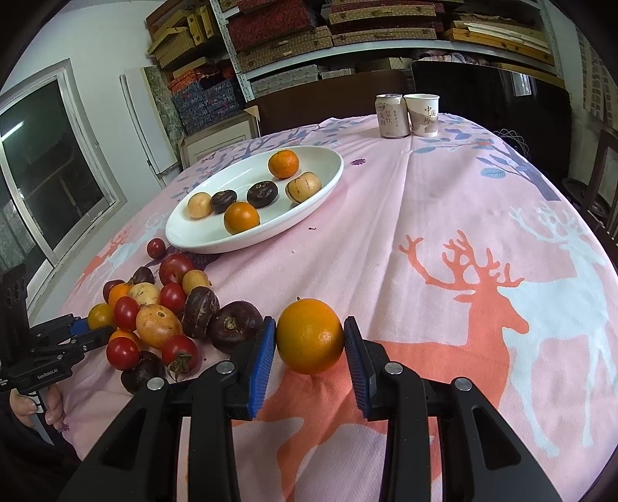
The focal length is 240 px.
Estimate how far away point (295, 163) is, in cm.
33.0
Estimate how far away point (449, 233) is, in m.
0.181
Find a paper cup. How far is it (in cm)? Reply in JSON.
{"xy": [424, 115], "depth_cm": 34.9}
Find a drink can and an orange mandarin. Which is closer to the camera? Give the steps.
Drink can: at (392, 116), depth ≈ 37.9 cm
Orange mandarin: at (310, 336), depth ≈ 10.6 cm
Comparison: 10.6 < 37.9
Closer to the camera: orange mandarin
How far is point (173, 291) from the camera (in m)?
0.194
